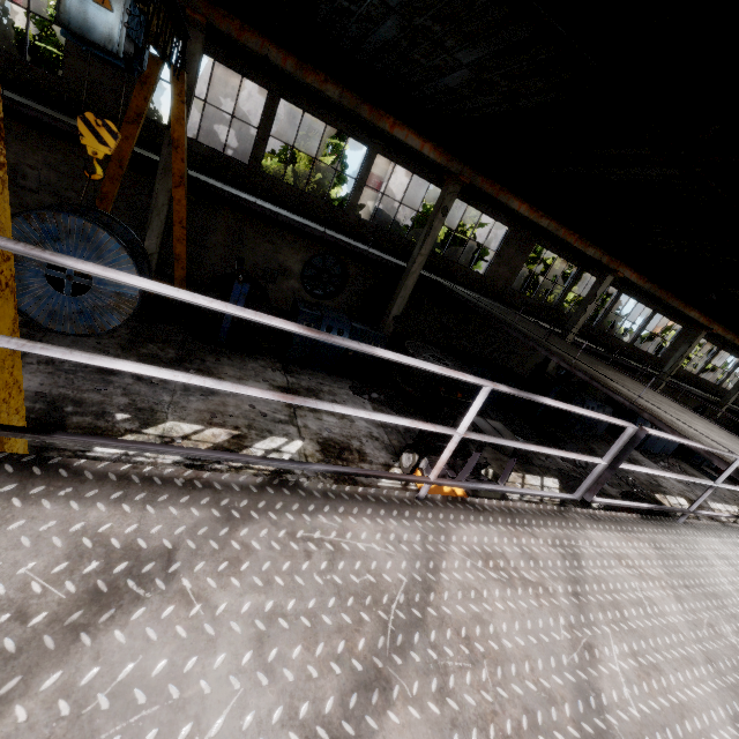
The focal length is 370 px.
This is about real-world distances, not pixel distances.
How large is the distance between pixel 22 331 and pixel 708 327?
3155cm

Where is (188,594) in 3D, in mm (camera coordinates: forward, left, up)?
(996, 487, -605)

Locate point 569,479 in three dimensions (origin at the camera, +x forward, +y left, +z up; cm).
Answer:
(1306, -708, -390)

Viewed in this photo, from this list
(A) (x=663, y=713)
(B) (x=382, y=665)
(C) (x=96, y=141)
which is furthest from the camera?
(C) (x=96, y=141)

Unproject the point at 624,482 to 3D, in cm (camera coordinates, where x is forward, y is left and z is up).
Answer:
(1559, -1074, -475)

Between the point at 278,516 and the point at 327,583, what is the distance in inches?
11.5

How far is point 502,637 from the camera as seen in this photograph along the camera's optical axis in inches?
50.7

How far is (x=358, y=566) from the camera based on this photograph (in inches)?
51.2

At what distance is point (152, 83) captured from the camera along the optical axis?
884cm

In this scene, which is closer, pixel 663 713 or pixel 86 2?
pixel 663 713

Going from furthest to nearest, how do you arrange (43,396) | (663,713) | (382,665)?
1. (43,396)
2. (663,713)
3. (382,665)

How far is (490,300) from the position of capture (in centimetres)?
1869

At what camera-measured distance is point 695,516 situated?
15523 mm

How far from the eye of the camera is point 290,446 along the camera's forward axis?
332 inches

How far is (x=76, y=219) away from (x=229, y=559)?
6.78 m

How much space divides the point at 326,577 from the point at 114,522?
26.0 inches

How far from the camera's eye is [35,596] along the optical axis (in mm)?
856

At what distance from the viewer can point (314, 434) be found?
30.2 ft

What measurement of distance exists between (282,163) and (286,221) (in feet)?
34.4

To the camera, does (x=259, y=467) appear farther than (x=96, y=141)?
Yes

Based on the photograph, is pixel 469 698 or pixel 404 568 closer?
pixel 469 698

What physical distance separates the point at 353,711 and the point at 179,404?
828 cm

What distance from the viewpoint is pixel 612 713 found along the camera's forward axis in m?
1.21
